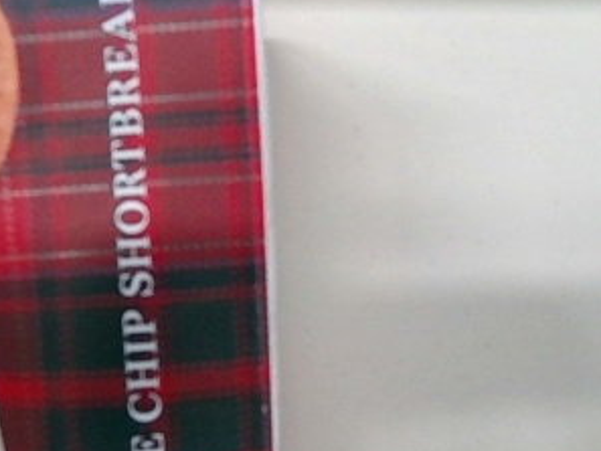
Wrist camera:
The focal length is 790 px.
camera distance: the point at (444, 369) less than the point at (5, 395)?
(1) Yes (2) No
(2)
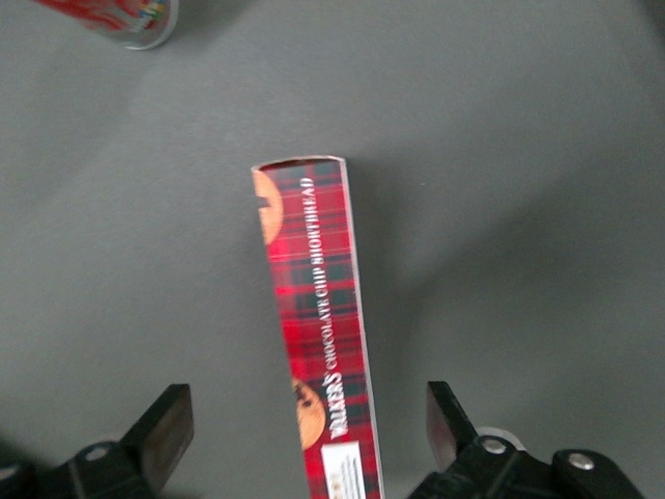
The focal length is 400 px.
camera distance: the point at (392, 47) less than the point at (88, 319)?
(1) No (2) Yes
(2)
